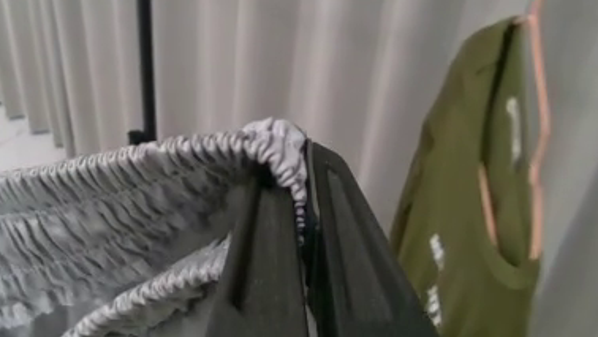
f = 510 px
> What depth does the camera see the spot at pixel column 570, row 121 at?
97.8 cm
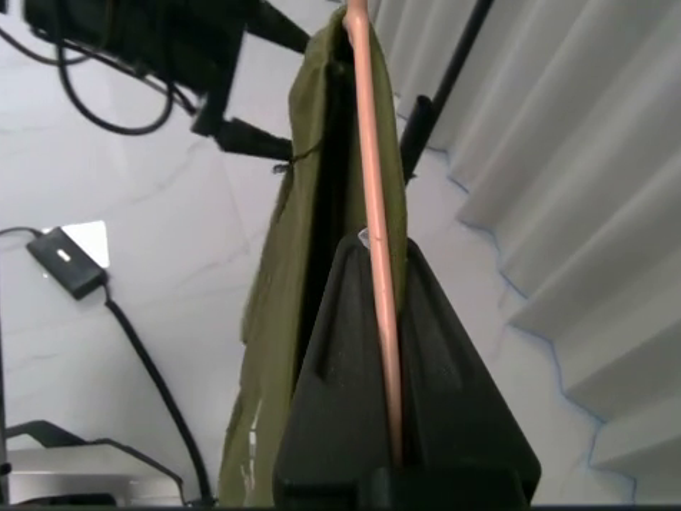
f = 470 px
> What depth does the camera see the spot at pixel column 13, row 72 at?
152.3 cm
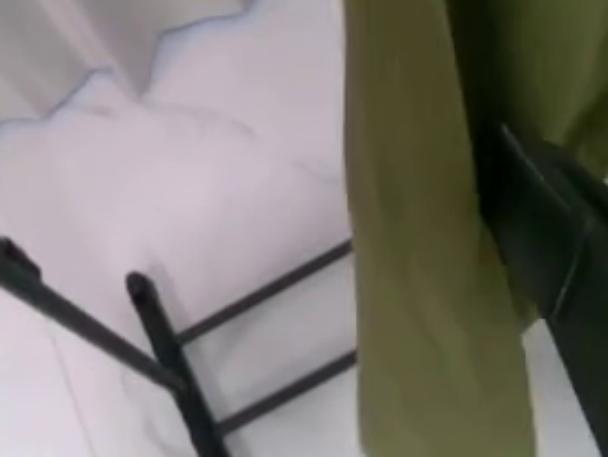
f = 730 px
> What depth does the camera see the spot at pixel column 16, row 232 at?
118.3 cm
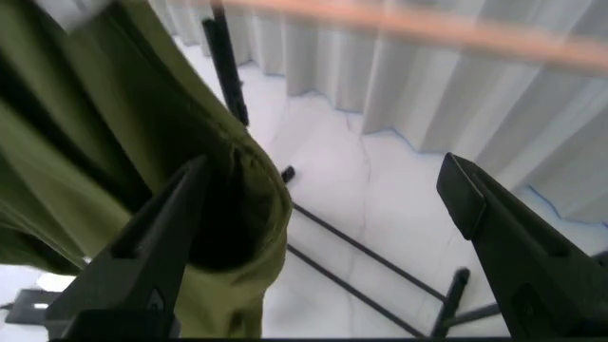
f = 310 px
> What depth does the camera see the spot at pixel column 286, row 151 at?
129.7 cm
